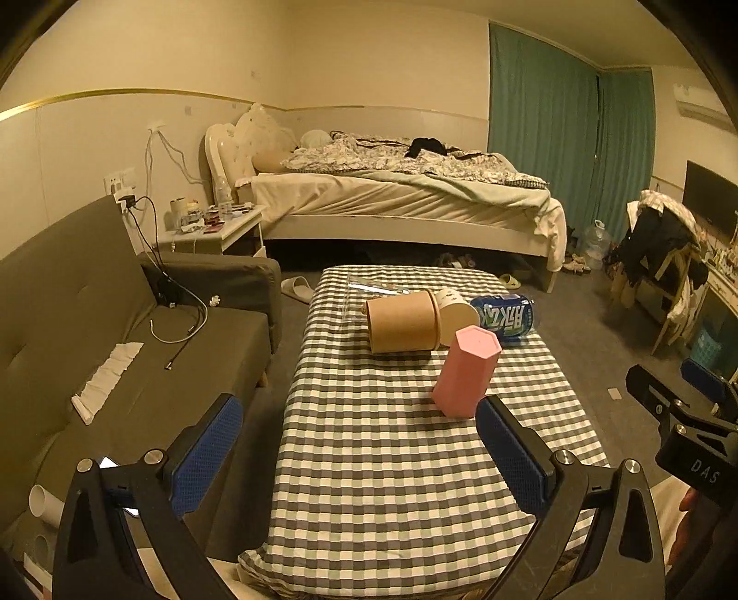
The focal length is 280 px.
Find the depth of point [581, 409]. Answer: 0.29 m
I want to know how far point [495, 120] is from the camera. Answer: 2.22 m
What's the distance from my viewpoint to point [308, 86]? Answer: 2.15 m
